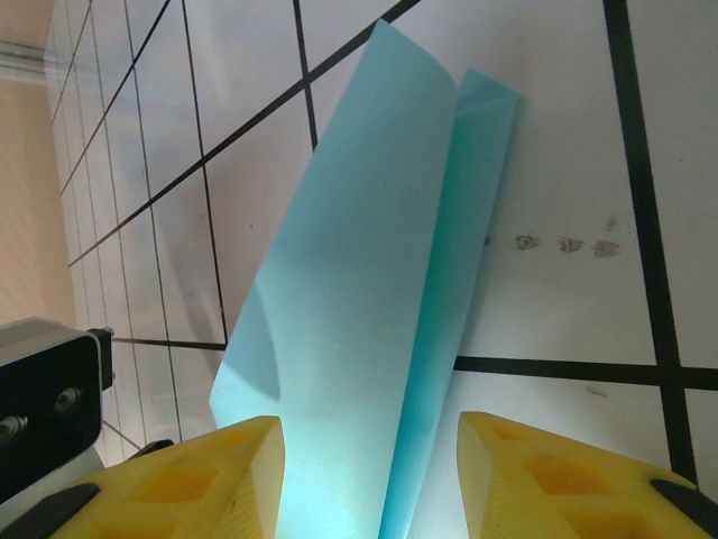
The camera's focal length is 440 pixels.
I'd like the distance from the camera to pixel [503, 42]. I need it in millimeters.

102 millimeters.

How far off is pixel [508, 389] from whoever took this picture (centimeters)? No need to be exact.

11 centimeters.

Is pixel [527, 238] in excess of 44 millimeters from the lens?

Yes.

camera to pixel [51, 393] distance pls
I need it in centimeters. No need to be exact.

13 centimeters.

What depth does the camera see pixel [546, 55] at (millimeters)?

94 millimeters.

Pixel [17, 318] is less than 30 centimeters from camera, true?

No.

